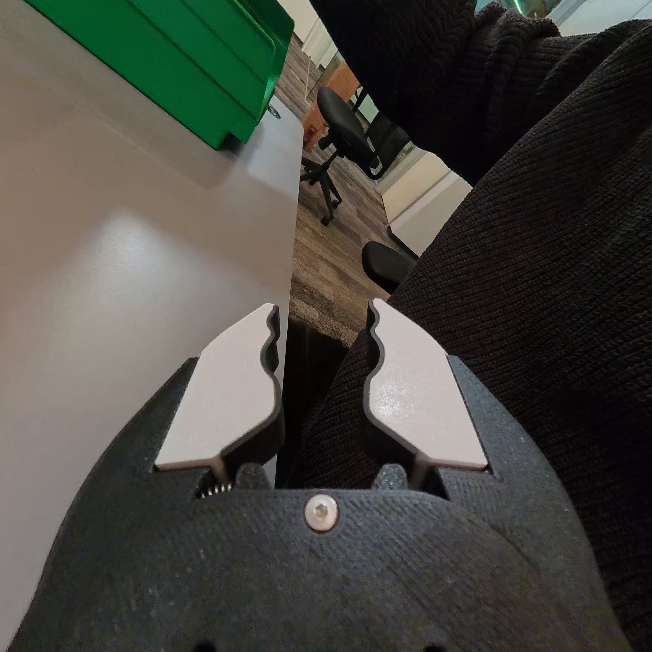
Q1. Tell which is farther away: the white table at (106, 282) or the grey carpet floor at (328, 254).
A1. The grey carpet floor

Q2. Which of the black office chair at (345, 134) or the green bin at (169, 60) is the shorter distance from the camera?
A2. The green bin

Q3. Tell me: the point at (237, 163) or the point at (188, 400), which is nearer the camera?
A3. The point at (188, 400)

